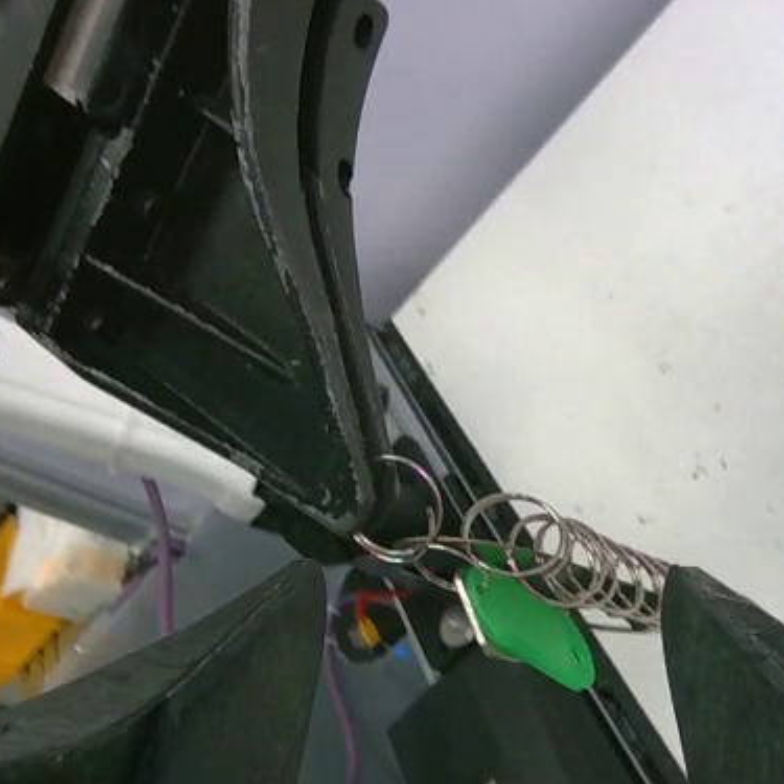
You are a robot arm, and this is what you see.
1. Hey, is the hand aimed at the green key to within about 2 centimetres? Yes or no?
no
